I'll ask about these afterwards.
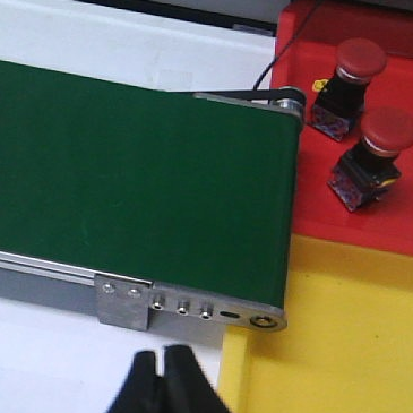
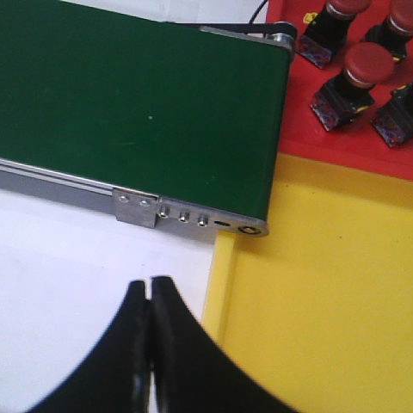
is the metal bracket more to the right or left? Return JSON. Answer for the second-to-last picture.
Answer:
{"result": "left"}
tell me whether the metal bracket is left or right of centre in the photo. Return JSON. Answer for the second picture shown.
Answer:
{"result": "left"}
